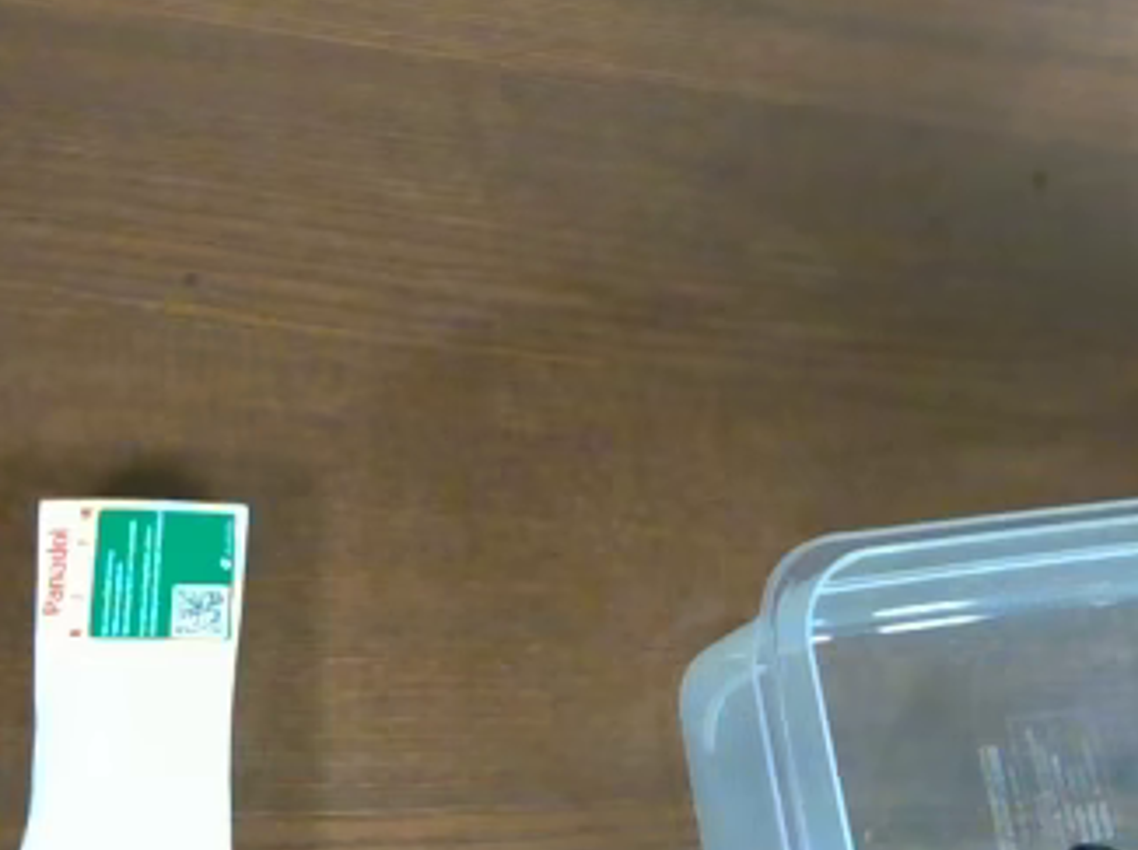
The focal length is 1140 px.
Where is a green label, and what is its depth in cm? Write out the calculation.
Pixel: (162, 592)
Edge pixels: (97, 571), (234, 576)
Size in the image = √((234 - 97)² + (576 - 571)²) = 137 px
True size ≈ 3.3 cm
Depth = focal length · true size / size in the image = 1140 · 3.3 / 137 = 27.5 cm
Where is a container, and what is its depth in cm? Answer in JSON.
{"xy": [1010, 687], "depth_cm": 34.5}
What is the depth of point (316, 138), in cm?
35.8
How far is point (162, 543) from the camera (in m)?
0.283
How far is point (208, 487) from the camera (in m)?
0.321
